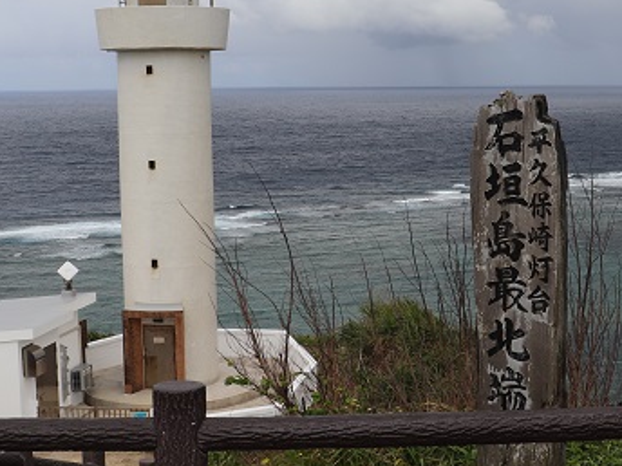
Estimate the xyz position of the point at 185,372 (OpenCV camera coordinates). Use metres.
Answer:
(-1.89, 2.14, 17.66)

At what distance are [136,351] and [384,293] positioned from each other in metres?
10.4

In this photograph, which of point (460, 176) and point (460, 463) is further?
point (460, 176)

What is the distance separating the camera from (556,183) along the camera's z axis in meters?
5.34

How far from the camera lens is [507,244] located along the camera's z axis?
542cm

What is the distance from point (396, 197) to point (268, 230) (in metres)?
11.9

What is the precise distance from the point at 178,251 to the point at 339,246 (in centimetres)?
2263

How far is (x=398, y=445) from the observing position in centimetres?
395

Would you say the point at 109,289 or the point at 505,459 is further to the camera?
the point at 109,289

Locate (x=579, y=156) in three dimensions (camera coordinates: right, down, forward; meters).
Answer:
(18.82, -5.36, 76.61)

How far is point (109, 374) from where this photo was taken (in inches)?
757

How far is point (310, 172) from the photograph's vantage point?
73245mm

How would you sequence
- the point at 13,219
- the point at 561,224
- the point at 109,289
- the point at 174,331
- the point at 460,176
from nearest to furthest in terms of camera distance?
the point at 561,224 < the point at 174,331 < the point at 109,289 < the point at 13,219 < the point at 460,176

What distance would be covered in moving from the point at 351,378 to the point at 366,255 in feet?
97.9

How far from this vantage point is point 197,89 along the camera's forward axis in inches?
693

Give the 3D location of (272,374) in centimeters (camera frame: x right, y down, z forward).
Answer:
(-24, 91, 732)

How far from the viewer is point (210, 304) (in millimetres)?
18078

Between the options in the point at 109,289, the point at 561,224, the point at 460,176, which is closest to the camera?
the point at 561,224

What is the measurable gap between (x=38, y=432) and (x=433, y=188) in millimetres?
56815

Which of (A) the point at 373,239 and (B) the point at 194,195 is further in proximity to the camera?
(A) the point at 373,239

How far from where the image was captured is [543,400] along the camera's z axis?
214 inches

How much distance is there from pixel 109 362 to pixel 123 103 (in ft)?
15.3

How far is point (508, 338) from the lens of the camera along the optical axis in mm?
5469
